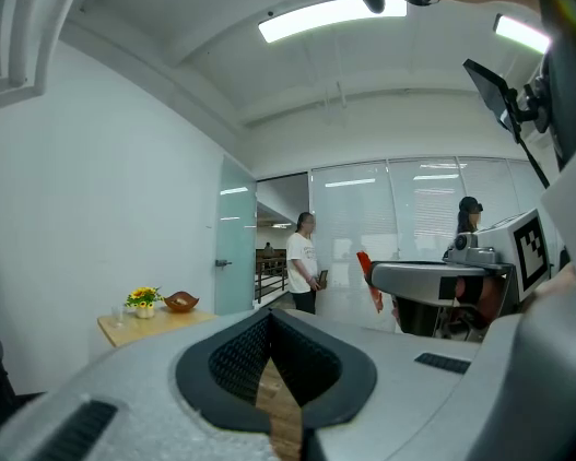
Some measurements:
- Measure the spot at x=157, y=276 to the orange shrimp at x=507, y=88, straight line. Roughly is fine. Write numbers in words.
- can't see any orange shrimp
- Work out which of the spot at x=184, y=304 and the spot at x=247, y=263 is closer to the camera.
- the spot at x=184, y=304
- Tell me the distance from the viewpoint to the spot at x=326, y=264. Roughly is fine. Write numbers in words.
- seven feet
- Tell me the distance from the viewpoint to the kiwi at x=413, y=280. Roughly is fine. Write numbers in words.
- kiwi not visible
